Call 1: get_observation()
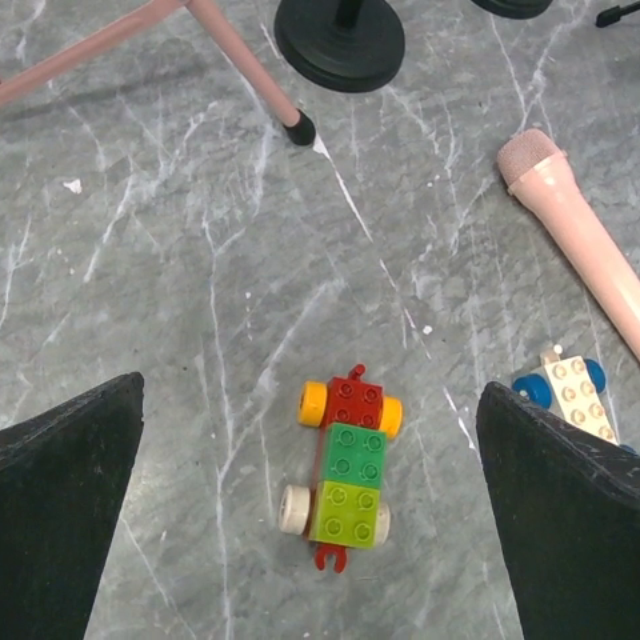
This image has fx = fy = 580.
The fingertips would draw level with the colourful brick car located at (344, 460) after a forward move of 60 mm.
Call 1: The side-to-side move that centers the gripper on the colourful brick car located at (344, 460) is 12 mm right.
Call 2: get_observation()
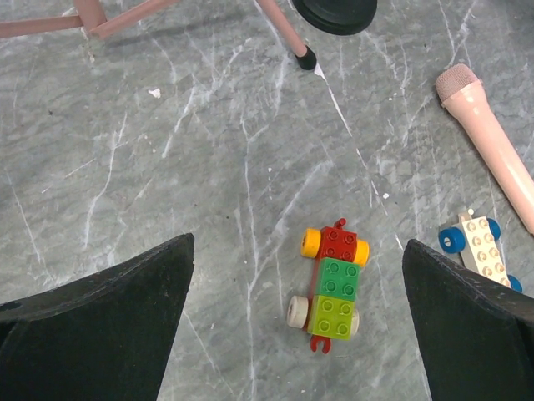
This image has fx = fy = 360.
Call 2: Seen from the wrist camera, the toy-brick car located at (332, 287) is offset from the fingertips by 23 mm right.
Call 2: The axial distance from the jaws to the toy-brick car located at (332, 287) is 55 mm.
